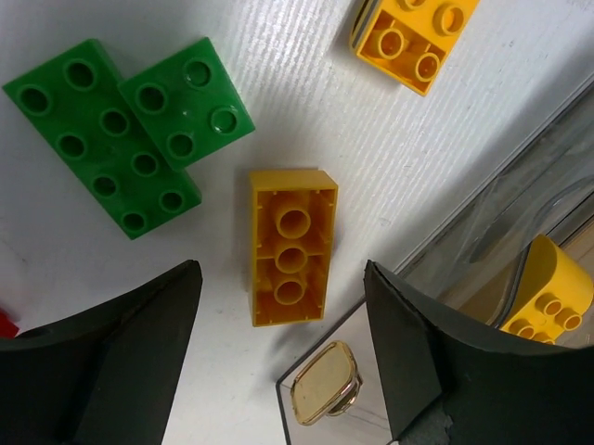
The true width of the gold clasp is 0.026 meters.
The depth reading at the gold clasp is 0.160 meters.
